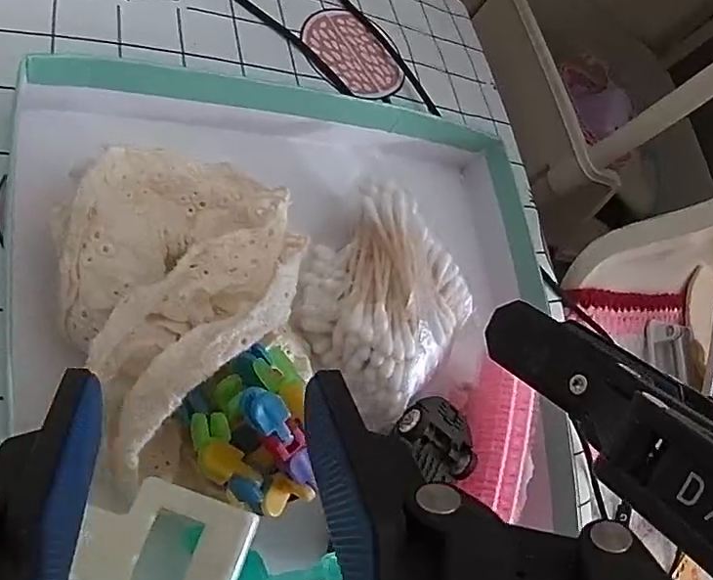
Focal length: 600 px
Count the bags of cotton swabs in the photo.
One bag
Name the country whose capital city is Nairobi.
Nairobi is the capital city of Kenya.
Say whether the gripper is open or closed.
The gripper is open.
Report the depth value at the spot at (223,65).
About 255 mm from the camera.
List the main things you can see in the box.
Cream eyelet fabric, cotton swabs, colorful plastic pieces, a black toy car, a pink ribbed item
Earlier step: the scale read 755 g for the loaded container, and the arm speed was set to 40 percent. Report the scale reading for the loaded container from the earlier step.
755 g
